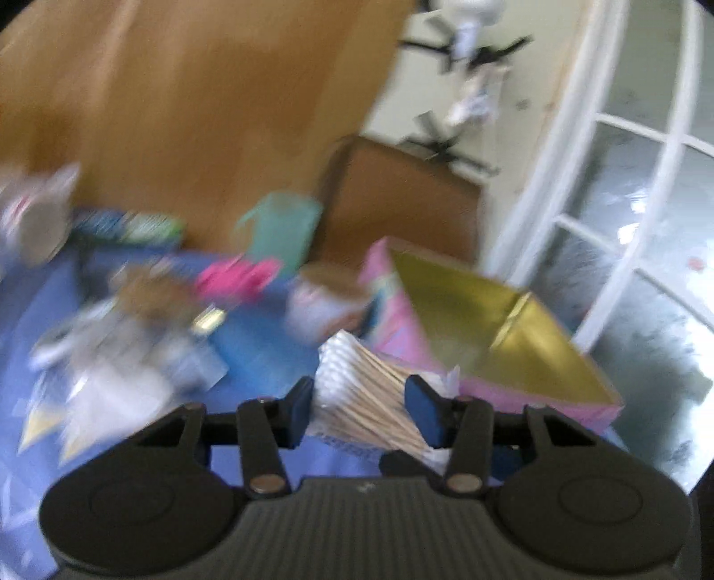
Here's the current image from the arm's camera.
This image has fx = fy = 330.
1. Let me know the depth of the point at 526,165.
It's roughly 0.650 m from the lens.
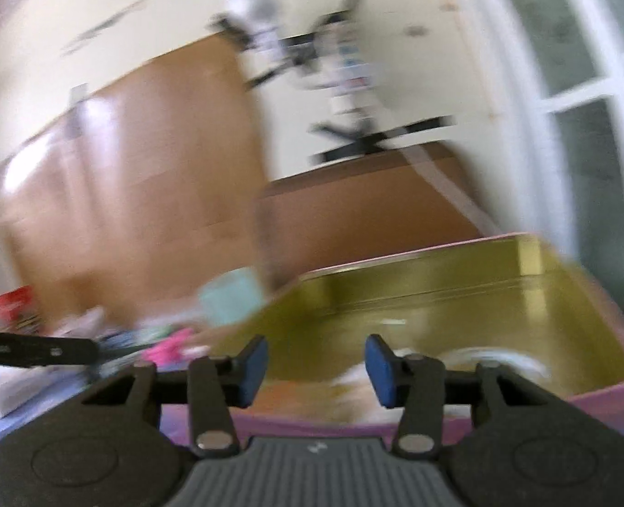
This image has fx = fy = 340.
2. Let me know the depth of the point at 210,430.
It's roughly 0.059 m from the lens.
